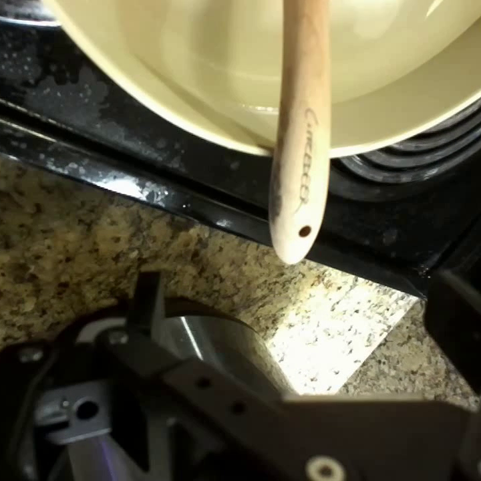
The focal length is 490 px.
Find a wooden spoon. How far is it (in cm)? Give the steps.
Pixel: (300, 162)
Opposite edges: (277, 129), (330, 133)
Span in pixels = sqrt((330 - 277)^2 + (133 - 129)^2) = 53 px
Actual span ≈ 2.0 cm
Distance from the camera = focal length * actual span / span in pixels = 490 * 2.0 / 53 = 18.5 cm
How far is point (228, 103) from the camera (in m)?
0.209
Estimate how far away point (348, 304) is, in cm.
50.5
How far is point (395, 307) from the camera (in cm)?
54.7
